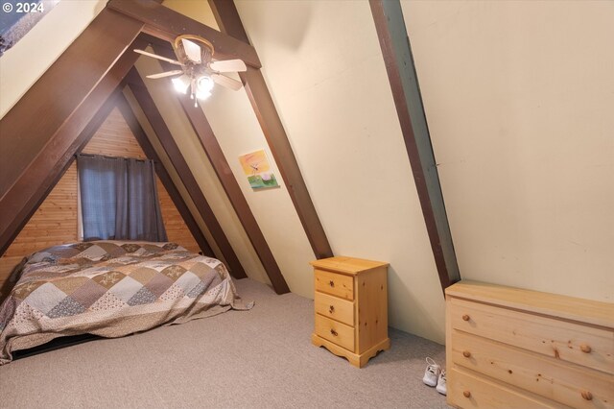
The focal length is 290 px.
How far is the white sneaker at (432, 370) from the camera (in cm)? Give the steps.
Edges: (433, 359), (429, 387)
Real size across the line of sight ≈ 16.7 cm
Size in the image = √((433 - 429)² + (387 - 359)²) = 28 px
Depth = focal length × real size / size in the image = 290 × 16.7 / 28 = 173.0 cm
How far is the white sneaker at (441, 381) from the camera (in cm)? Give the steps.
Edges: (442, 369), (443, 395)
Real size across the line of sight ≈ 15.0 cm
Size in the image = √((443 - 442)² + (395 - 369)²) = 26 px
Depth = focal length × real size / size in the image = 290 × 15.0 / 26 = 167.3 cm
